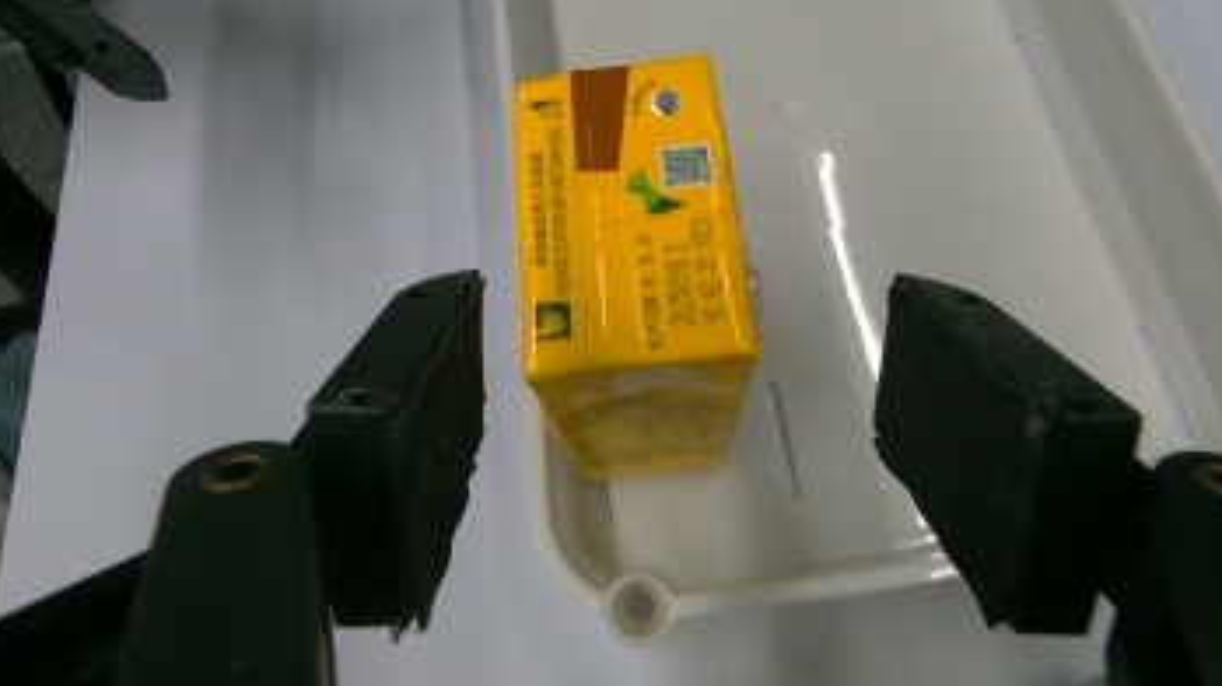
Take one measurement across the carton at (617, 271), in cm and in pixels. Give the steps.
True span ≈ 3.9 cm
Edge pixels: (520, 282), (743, 257)
Span in the image = √((743 − 520)² + (282 − 257)²) = 224 px
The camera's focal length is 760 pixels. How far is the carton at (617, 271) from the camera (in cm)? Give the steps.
Distance = focal length × true span ÷ span in the image = 760 × 3.9 ÷ 224 = 13.2 cm
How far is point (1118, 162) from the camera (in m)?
0.242
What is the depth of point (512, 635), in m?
0.208
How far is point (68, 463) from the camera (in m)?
0.234
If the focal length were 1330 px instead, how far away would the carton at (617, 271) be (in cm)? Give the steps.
Distance = focal length × true span ÷ span in the image = 1330 × 3.9 ÷ 224 = 23.2 cm
